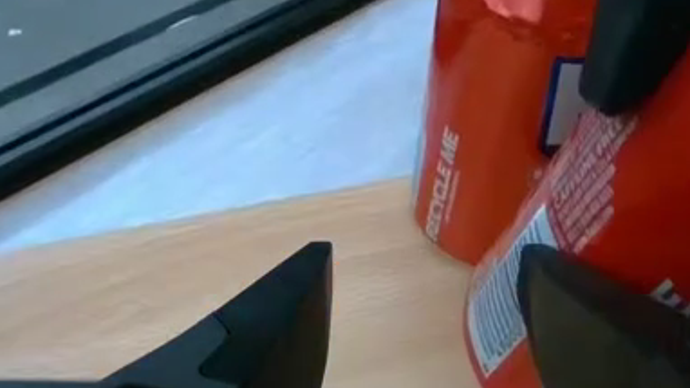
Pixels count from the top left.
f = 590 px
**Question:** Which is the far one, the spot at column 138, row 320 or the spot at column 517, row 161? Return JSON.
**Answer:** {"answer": "spot at column 138, row 320"}

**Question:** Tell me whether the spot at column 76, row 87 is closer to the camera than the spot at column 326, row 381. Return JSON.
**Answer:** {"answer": false}

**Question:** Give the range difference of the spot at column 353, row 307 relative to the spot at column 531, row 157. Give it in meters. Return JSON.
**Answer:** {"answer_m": 0.040}

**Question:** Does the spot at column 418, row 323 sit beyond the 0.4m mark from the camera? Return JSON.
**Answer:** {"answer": false}

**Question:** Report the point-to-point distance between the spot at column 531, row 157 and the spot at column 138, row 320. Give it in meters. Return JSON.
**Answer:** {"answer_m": 0.139}

